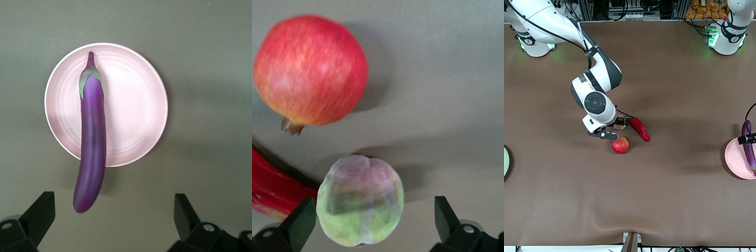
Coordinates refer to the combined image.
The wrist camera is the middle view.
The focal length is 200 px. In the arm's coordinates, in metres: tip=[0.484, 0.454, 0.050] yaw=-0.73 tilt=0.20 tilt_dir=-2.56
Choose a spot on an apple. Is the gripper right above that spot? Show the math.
Apple: pixel (359, 199)
Where the gripper would land: (375, 200)
Offset right in the picture ≈ -0.010 m
Offset up in the picture ≈ 0.011 m
Picture right, in the arm's axes = (cos(yaw), sin(yaw)) = (cos(-0.73), sin(-0.73)) = (0.745, -0.667)
Picture up, in the arm's axes = (-sin(yaw), cos(yaw)) = (0.667, 0.745)
Move = offset right × picture right + offset up × picture up = -0.010 × (0.745, -0.667) + 0.011 × (0.667, 0.745) = (0.000, 0.015) m
Goal = tip + move = (0.484, 0.454) + (0.000, 0.015) = (0.484, 0.469) m
Distance to move = √(0.000² + 0.015²) = 0.015 m
Lined up (within 0.02 m)? 0.015 < 0.02, so yes
